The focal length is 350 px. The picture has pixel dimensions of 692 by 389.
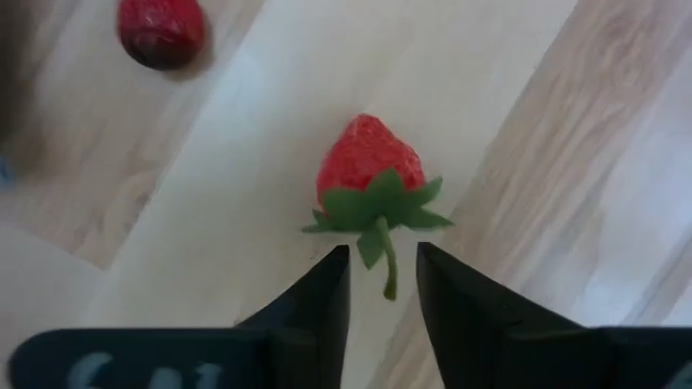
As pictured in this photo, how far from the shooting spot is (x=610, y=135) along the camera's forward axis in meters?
0.128

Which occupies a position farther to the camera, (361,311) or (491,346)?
(361,311)

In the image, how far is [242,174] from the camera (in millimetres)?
113

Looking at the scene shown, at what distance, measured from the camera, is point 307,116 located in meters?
0.113

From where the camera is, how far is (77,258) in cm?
11.0

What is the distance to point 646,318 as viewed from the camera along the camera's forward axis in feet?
0.462

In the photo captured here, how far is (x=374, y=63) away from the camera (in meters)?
0.114

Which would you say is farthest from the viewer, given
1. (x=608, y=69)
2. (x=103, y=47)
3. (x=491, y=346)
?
(x=608, y=69)

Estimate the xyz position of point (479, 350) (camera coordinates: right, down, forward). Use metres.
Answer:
(0.024, 0.028, 0.065)

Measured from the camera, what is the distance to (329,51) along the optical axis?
4.38 inches

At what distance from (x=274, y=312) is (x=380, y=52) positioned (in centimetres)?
8.8

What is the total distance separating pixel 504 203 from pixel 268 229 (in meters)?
0.084

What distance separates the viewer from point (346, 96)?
114mm

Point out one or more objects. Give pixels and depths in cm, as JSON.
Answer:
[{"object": "darker red berry", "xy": [160, 30], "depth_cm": 9.3}, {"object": "red toy strawberry", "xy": [369, 168], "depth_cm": 9.5}]

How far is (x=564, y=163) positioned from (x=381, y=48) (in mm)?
79

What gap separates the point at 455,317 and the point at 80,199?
114mm

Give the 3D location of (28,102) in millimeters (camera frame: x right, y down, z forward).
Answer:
(-95, -28, 102)

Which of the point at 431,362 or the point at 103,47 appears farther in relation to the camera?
the point at 431,362
